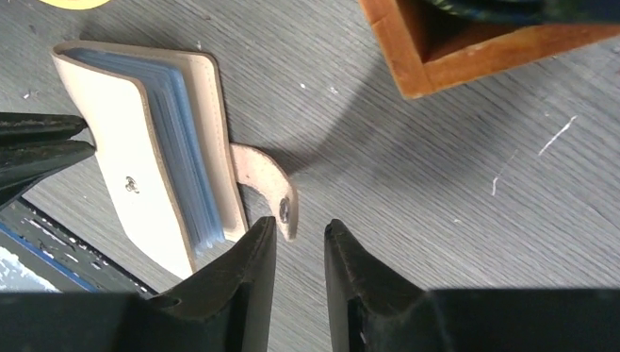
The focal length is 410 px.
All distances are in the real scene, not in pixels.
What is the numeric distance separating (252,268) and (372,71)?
78 millimetres

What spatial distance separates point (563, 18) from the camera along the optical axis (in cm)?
4.6

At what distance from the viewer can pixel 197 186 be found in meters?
0.18

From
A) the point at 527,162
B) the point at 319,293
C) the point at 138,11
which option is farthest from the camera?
the point at 319,293

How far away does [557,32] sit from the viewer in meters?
0.07

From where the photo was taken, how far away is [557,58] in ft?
0.37

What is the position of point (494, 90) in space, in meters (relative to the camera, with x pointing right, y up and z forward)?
(0.057, 0.026, 0.125)

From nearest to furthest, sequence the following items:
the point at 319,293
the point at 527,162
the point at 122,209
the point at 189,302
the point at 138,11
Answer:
the point at 189,302, the point at 527,162, the point at 138,11, the point at 122,209, the point at 319,293

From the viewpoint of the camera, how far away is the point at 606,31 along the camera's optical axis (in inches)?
2.57

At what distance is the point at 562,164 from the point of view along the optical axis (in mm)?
130

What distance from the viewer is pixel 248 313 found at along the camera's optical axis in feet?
0.26

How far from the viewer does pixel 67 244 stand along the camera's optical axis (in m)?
0.32

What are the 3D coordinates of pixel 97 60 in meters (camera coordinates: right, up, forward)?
(-0.086, 0.047, 0.163)

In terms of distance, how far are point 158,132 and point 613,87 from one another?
0.488 feet

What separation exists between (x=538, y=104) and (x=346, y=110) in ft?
0.20

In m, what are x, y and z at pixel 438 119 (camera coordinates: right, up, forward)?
(0.043, 0.019, 0.138)

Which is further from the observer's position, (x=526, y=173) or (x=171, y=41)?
(x=171, y=41)

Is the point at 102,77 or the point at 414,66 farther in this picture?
the point at 102,77

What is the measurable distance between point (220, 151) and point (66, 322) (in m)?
0.15

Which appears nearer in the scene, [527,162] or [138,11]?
[527,162]

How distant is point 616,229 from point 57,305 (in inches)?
6.32

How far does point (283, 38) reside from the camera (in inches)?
5.60

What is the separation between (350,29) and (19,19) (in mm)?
163
